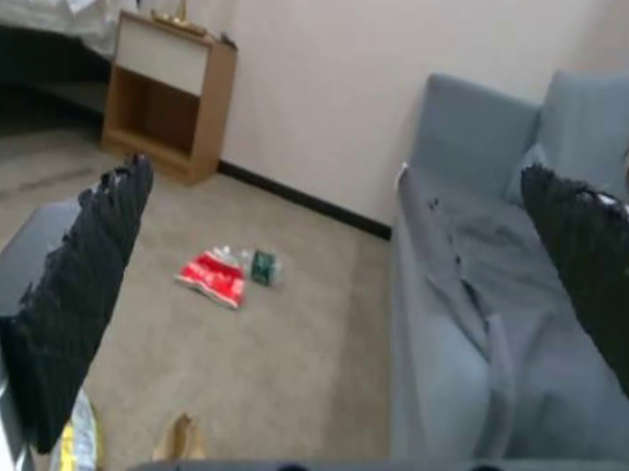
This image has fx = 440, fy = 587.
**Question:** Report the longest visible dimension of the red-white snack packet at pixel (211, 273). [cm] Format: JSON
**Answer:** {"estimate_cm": 15.9}

